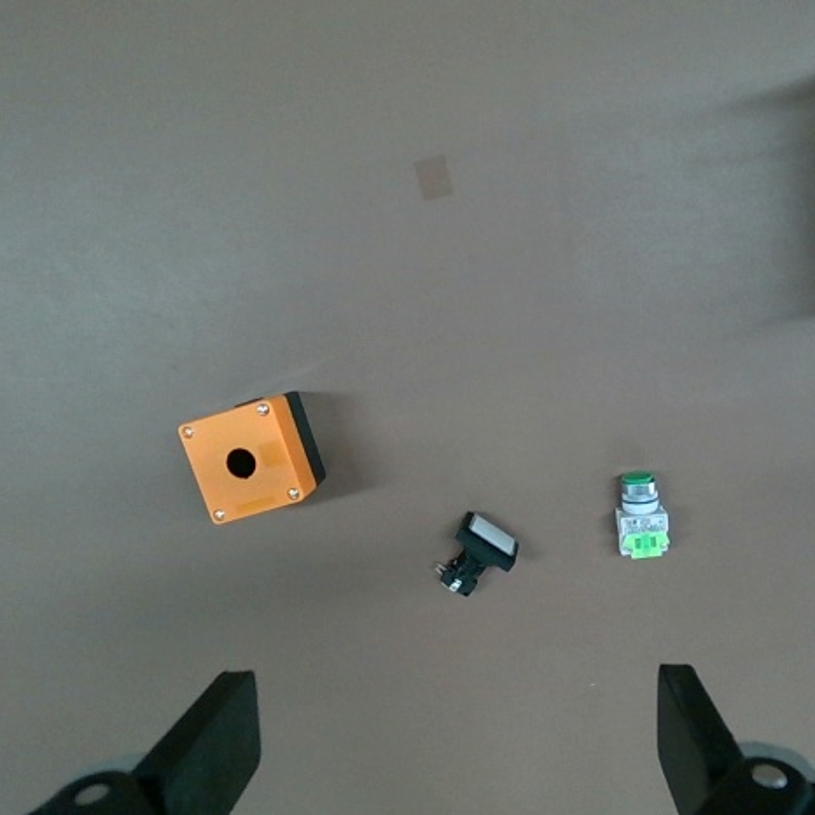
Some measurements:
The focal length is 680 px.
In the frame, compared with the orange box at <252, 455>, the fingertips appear lower.
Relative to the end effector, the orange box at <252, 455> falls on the left.
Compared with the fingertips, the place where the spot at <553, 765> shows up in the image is lower.
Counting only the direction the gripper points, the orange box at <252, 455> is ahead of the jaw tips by 12.4 in.
